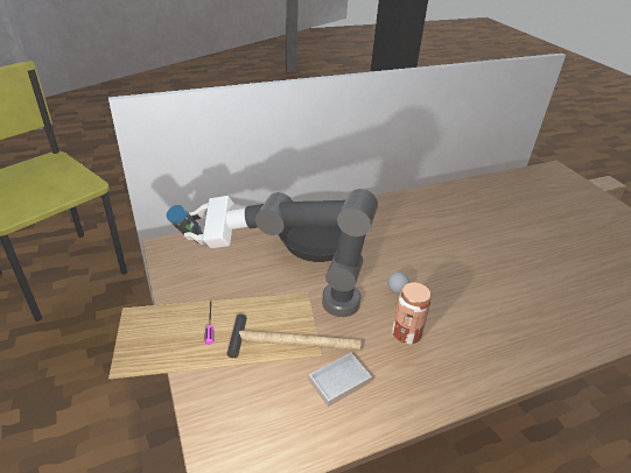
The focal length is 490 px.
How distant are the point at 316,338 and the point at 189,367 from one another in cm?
29.0

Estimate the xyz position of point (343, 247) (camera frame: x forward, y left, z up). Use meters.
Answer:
(1.113, -0.064, -0.025)

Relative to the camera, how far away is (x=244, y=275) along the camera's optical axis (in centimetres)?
132.6

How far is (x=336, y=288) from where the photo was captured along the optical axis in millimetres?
1174

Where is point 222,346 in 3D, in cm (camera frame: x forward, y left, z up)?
(113.2, 21.6, -25.4)

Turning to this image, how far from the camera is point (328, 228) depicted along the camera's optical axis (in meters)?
1.501

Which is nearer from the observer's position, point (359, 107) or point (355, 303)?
point (355, 303)

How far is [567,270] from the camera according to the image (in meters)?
1.405

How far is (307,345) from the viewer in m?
1.130

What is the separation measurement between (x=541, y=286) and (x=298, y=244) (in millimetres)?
692

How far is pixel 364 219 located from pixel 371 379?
34.9 cm

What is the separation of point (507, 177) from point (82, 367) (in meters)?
1.716

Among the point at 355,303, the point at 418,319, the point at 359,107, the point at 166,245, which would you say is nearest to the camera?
the point at 418,319

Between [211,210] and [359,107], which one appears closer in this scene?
[211,210]

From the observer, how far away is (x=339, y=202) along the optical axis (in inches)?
42.54

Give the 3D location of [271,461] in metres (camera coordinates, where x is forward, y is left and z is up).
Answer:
(0.930, 0.084, -0.425)

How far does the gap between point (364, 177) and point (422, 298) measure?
2.598 ft

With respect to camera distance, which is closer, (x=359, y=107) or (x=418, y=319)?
(x=418, y=319)

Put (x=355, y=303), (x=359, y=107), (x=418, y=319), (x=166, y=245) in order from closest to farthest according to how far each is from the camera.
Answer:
1. (x=418, y=319)
2. (x=355, y=303)
3. (x=166, y=245)
4. (x=359, y=107)

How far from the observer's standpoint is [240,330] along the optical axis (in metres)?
1.141

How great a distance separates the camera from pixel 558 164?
6.252ft

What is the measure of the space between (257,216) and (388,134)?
75.0cm

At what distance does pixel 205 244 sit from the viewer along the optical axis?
1208 mm
